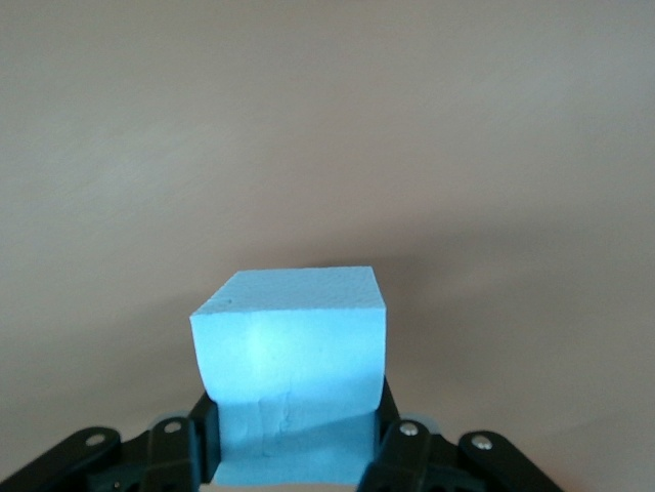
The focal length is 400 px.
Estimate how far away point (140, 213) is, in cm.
24.0
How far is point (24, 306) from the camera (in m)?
0.237
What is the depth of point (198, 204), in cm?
24.3
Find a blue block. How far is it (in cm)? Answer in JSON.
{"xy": [290, 340], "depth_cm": 12.0}
